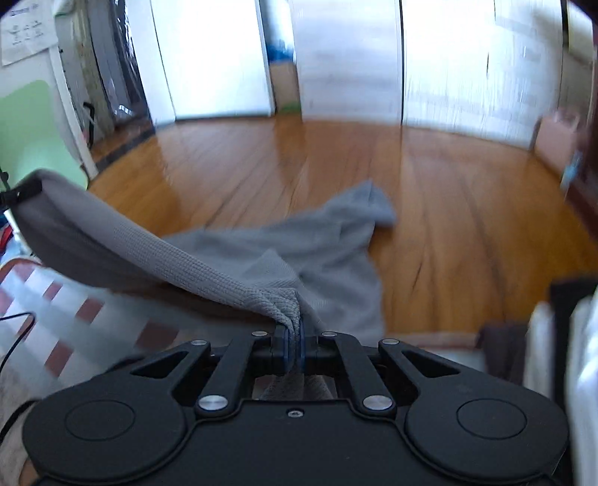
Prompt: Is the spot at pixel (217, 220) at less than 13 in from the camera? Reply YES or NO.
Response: NO

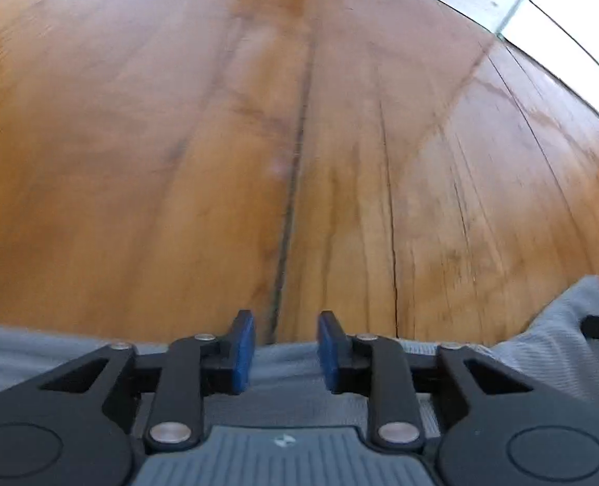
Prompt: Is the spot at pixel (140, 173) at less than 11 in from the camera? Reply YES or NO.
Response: YES

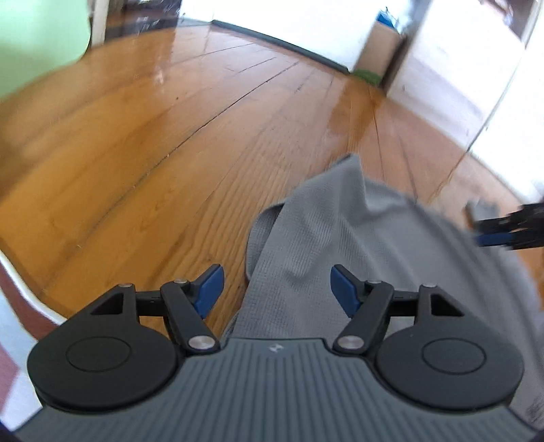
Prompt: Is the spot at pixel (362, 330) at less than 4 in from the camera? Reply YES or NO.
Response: YES

